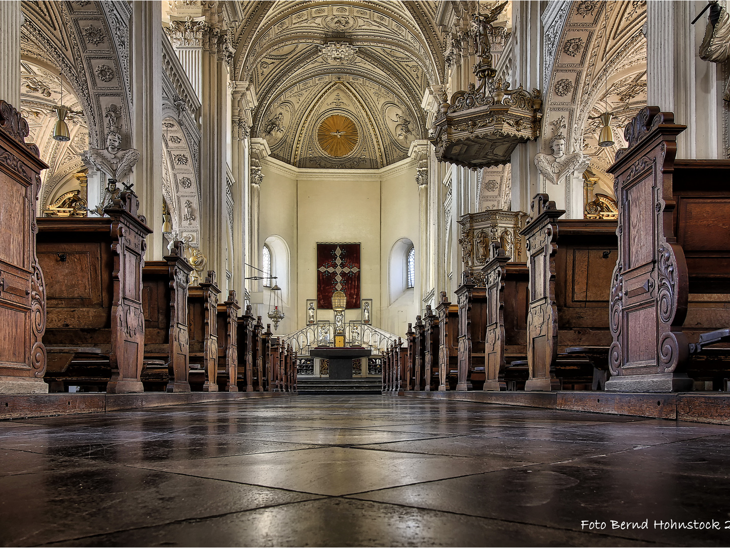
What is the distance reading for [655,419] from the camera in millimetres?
2714

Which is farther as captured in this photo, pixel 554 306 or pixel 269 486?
pixel 554 306

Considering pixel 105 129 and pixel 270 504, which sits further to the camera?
pixel 105 129

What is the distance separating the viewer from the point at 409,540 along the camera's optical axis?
2.16 feet

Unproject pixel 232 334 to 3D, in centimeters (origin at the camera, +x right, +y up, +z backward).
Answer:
(-188, -85, -957)

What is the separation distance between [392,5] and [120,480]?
22482 mm

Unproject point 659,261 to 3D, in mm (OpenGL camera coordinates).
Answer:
(1465, 62, -3350)

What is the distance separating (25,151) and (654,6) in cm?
537

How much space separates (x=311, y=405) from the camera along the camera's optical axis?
5114 millimetres

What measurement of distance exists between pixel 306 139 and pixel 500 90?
19.0 meters

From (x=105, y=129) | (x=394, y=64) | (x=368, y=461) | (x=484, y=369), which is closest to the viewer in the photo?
(x=368, y=461)

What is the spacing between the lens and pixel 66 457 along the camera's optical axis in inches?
54.5

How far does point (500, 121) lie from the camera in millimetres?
10081

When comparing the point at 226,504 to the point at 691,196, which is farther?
the point at 691,196

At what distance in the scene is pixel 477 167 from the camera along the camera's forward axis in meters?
12.0

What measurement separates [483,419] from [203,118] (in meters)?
14.3

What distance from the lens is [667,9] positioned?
5.92 metres

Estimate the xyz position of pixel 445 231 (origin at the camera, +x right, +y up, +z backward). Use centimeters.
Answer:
(234, 125, -1964)

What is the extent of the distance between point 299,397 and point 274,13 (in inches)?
606

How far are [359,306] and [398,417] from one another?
81.2 feet

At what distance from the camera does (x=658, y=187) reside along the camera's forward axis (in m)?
3.40

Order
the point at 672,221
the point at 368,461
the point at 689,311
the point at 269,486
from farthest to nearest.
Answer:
the point at 689,311 > the point at 672,221 > the point at 368,461 > the point at 269,486

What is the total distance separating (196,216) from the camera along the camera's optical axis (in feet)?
49.5
